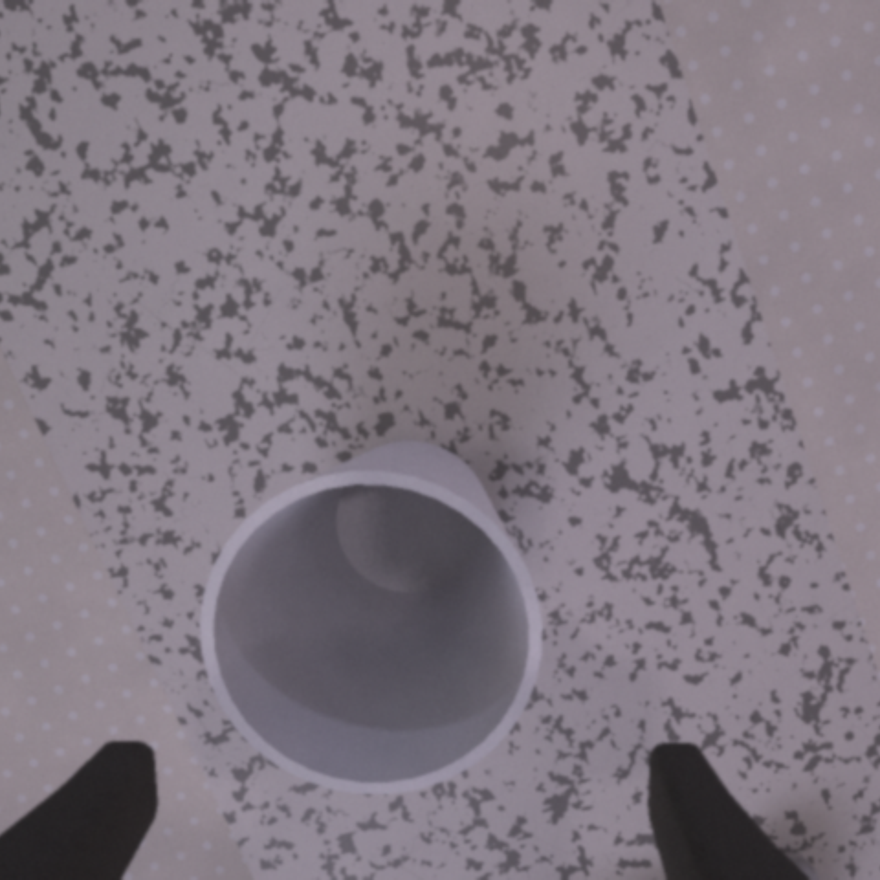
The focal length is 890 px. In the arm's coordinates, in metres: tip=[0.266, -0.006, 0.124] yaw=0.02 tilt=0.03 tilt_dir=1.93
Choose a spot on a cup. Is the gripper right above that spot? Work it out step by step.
Cup: pixel (374, 624)
Spot straight below the gripper: (454, 478)
Gap right in the picture ≈ -0.024 m
Gap up in the picture ≈ -0.042 m
Picture right, in the arm's axes = (cos(yaw), sin(yaw)) = (cos(0.02), sin(0.02)) = (1.000, 0.020)
Picture up, in the arm's axes = (-sin(yaw), cos(yaw)) = (-0.020, 1.000)
Move = gap right * picture right + gap up * picture up = -0.024 * (1.000, 0.020) + (-0.042) * (-0.020, 1.000) = (-0.023, -0.042) m
Target = tip + move = (0.266, -0.006) + (-0.023, -0.042) = (0.243, -0.048) m
Length of the move = sqrt((-0.023)^2 + (-0.042)^2) = 0.048 m
Lined up (within 0.02 m)? 0.048 >= 0.02, so no
